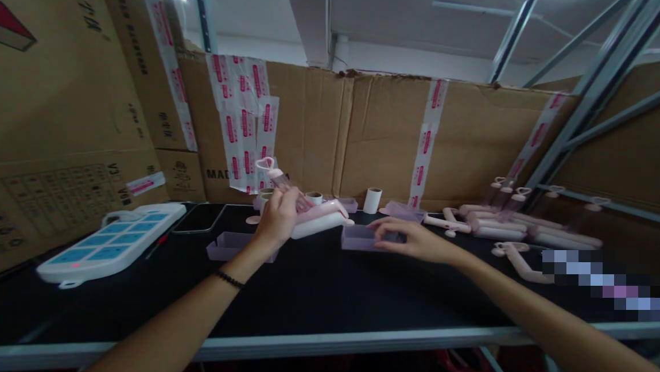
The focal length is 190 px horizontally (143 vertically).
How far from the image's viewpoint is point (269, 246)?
256 millimetres

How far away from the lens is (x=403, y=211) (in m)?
0.562

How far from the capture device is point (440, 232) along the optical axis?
1.731ft

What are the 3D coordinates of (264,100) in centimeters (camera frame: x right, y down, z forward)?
(-15.7, -27.4, 45.7)

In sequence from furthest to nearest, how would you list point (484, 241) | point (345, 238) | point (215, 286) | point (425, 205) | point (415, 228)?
point (425, 205) > point (484, 241) > point (345, 238) > point (415, 228) > point (215, 286)

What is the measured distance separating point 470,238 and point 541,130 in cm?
47.6

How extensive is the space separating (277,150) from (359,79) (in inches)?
12.20

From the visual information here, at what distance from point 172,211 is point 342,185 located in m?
0.443

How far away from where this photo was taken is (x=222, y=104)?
1.509ft

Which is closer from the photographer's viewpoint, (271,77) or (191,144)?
(271,77)

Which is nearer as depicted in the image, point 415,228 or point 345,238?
point 415,228

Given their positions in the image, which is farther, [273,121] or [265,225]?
[273,121]

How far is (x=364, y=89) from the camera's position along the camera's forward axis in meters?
0.455

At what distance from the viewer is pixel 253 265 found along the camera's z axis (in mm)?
248

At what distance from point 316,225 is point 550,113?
0.756m

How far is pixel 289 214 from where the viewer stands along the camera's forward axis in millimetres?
265

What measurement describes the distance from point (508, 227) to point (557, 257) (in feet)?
0.352

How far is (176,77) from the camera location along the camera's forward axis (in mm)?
426

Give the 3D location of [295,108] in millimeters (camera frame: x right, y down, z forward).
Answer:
(-84, -255, 468)

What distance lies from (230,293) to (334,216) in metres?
0.178

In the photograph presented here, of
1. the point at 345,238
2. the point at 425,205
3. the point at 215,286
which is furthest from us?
the point at 425,205

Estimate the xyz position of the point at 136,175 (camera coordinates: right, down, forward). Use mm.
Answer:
(-477, -35, 491)

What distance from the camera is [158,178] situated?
1.772ft
